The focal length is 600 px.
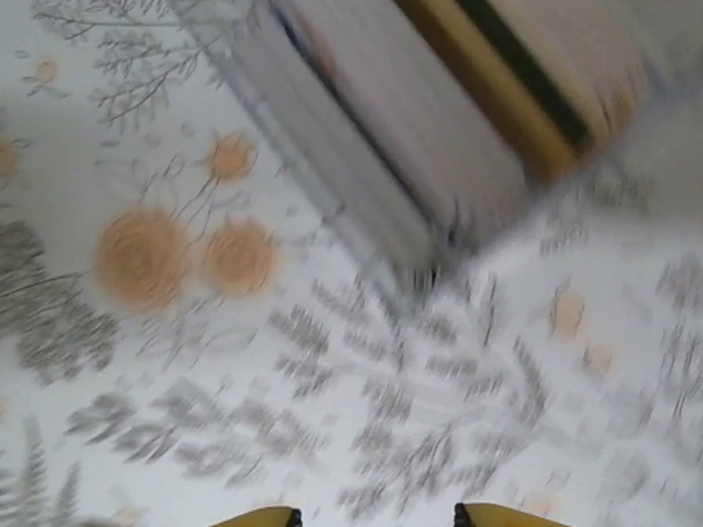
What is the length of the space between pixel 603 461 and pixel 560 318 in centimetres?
5.0

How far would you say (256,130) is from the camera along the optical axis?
0.755ft

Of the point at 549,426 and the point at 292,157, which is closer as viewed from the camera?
the point at 549,426

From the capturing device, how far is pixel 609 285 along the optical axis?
197 mm

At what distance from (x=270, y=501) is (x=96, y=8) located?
0.677 feet

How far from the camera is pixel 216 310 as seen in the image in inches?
9.10

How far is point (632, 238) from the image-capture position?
0.643 ft

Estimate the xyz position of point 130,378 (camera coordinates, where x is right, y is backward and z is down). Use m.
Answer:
(-0.088, -0.239, 0.046)

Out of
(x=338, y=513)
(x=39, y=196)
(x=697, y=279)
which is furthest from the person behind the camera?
(x=39, y=196)

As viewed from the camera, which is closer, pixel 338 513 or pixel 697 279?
pixel 697 279

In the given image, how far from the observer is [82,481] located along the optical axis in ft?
0.796

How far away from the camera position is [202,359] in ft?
0.760

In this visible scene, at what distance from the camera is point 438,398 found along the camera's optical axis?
0.686ft

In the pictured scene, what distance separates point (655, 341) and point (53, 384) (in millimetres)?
231

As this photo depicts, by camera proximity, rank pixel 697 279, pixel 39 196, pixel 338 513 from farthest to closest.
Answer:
pixel 39 196
pixel 338 513
pixel 697 279

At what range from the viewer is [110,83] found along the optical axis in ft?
0.809

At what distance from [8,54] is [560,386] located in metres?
0.256

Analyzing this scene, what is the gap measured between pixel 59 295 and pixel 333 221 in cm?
12.0

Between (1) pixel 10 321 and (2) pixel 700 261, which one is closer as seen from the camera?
(2) pixel 700 261

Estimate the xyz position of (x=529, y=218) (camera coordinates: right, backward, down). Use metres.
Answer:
(0.061, -0.205, -0.015)

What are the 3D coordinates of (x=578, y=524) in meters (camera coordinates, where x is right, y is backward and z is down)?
(0.077, -0.195, 0.089)

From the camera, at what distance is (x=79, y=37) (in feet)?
0.824
